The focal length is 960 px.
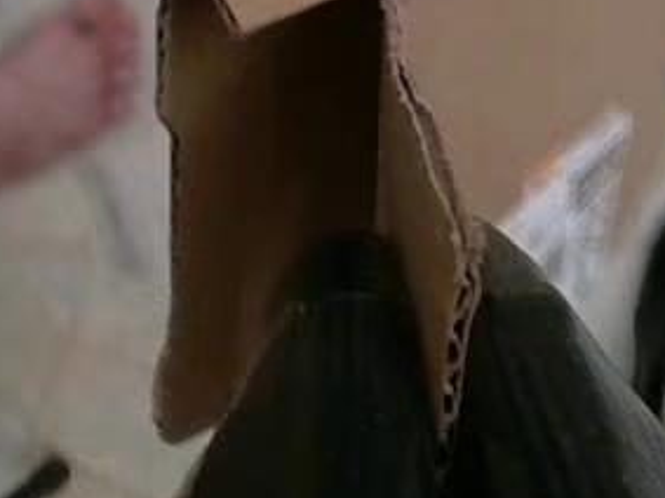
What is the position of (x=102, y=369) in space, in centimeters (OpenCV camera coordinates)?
(-17.8, 9.3, 74.9)

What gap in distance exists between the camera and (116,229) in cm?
73.3

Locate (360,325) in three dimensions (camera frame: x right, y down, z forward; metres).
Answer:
(0.002, 0.005, 0.067)

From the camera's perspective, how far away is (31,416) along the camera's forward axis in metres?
0.77

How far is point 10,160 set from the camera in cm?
72.2

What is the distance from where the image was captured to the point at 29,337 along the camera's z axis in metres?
0.77

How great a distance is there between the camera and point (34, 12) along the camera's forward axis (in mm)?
730

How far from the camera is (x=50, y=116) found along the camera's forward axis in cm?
70.0

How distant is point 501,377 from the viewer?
64mm

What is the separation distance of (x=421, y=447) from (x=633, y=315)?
58.9 cm

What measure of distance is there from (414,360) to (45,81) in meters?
0.67

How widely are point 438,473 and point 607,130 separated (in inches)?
5.04

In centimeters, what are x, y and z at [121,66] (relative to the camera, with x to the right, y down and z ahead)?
(-15.6, -13.4, 69.9)

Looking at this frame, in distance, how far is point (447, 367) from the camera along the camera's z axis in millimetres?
67

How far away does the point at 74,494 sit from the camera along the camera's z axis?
0.77 metres
